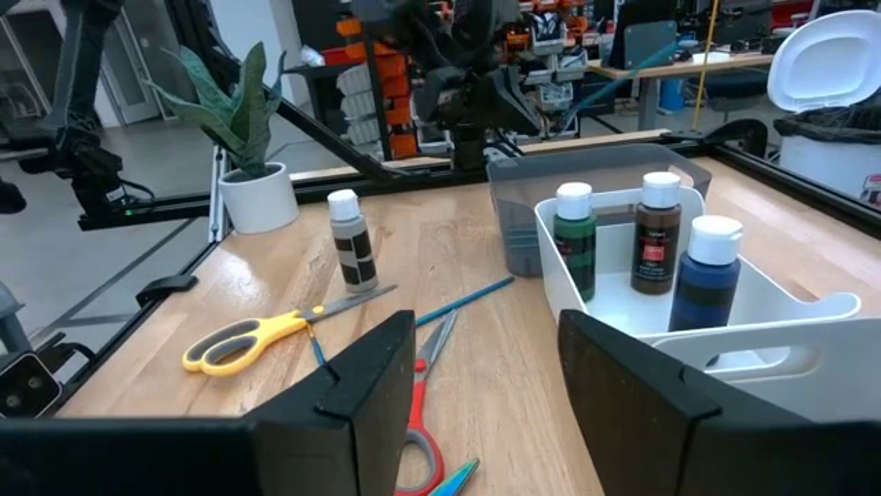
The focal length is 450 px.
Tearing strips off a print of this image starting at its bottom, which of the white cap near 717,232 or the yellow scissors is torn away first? the yellow scissors
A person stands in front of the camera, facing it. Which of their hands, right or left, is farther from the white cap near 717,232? right
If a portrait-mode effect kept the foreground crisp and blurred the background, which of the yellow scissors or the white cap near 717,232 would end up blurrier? the yellow scissors
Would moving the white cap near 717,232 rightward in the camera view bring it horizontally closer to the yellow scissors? no
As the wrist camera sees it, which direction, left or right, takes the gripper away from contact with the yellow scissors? right
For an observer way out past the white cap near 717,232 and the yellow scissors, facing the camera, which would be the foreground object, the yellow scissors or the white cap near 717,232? the yellow scissors
